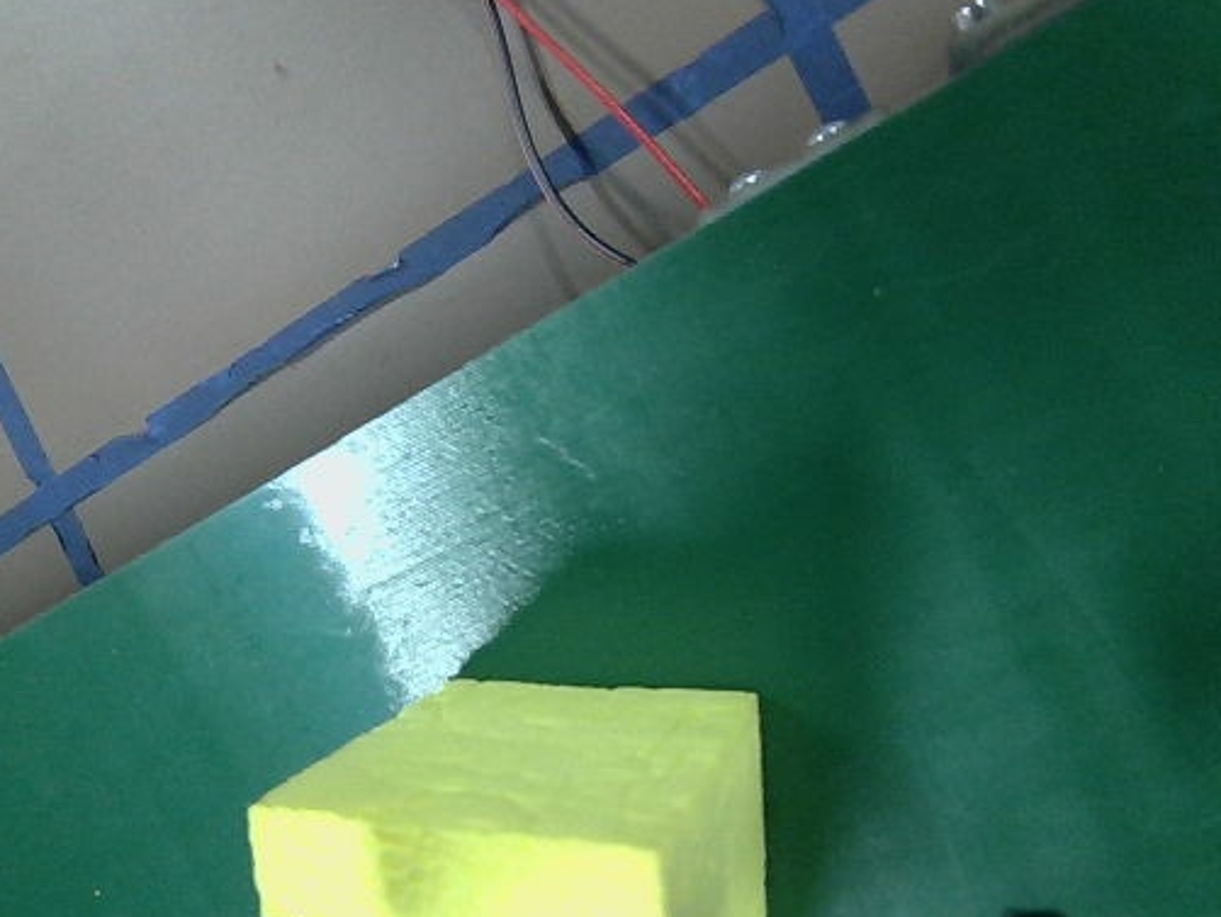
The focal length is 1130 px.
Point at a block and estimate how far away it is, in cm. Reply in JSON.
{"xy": [538, 903], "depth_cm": 14.4}
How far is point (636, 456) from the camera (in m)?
0.188
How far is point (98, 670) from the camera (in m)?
0.235
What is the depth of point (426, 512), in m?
0.203
